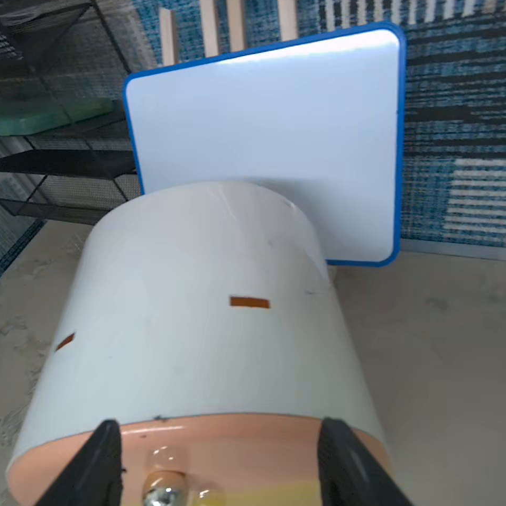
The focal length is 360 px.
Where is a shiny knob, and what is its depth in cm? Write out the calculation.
Position in the image: (165, 489)
Opposite edges: (142, 497), (186, 497)
Size in pixels = 186 − 142 = 44 px
Real size ≈ 2.1 cm
Distance from the camera = focal length × real size ÷ size in pixels = 360 × 2.1 ÷ 44 = 17.2 cm
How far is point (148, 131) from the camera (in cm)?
42.3
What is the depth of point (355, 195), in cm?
34.9
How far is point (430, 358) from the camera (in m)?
0.38
